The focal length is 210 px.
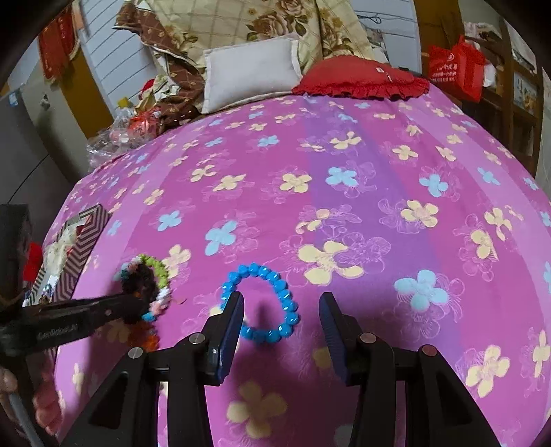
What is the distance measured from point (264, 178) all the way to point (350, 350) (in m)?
0.22

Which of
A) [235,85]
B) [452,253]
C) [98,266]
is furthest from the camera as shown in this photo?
[235,85]

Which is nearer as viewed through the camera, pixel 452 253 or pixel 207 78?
pixel 452 253

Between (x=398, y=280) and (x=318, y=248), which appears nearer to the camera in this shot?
(x=398, y=280)

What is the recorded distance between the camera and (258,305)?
0.512ft

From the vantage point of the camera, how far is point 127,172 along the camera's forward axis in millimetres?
451

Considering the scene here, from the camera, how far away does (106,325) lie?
0.17 meters

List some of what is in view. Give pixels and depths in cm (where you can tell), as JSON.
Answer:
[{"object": "red cushion", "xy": [362, 79], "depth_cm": 38.8}, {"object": "blue bead bracelet", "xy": [262, 303]}, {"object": "white pillow", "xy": [251, 76], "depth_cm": 61.5}]

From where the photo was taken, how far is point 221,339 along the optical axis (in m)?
0.08

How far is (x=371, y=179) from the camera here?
212 millimetres

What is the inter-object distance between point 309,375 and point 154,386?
0.10m

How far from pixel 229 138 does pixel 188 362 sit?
40.2 centimetres

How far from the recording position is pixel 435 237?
5.94 inches

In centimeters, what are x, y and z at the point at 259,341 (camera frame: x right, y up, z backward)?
(-1.2, -7.0, -13.8)

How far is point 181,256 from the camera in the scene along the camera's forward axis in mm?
206

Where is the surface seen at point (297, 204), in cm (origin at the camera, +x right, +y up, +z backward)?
(2.0, 3.8, -21.2)

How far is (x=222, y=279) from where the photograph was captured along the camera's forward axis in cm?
17.7

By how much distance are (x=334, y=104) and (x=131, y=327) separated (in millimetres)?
517
